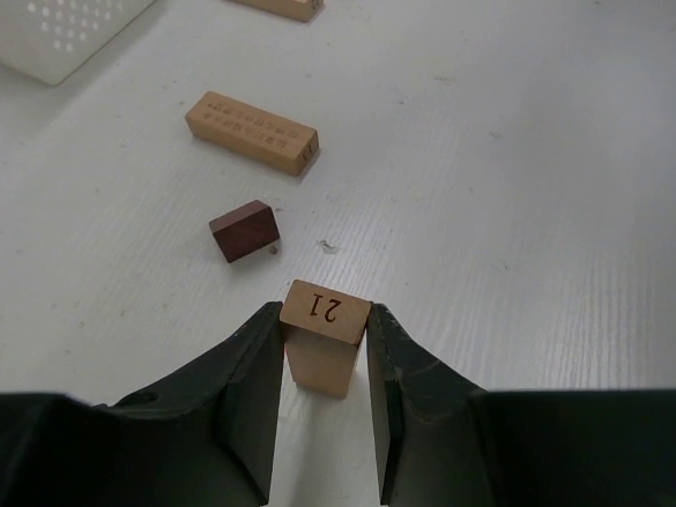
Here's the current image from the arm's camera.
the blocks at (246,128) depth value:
0.254 m
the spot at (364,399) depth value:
0.193 m
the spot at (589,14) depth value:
0.311 m
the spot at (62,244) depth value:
0.238 m
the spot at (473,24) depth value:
0.311 m
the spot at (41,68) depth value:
0.288 m
